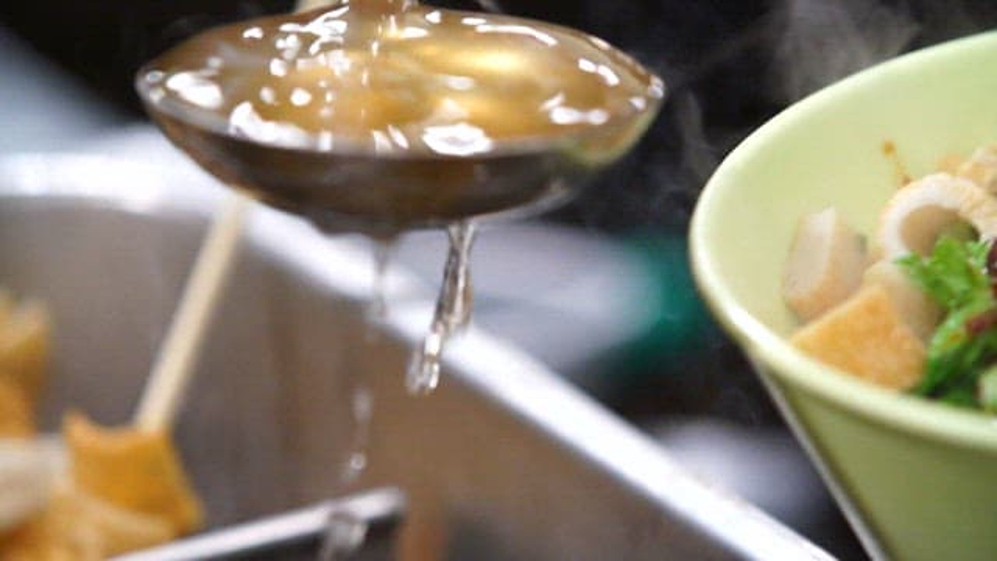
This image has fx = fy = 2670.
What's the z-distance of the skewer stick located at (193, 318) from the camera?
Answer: 602 mm.
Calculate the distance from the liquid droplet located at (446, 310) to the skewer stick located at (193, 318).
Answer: 171 mm.
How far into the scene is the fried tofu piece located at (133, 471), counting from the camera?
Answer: 595 mm.
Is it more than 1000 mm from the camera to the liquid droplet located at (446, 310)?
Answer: No.
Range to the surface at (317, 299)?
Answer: 598 mm.
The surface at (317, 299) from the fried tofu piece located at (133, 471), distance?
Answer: 56 mm.
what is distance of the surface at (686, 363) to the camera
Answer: 603 mm.
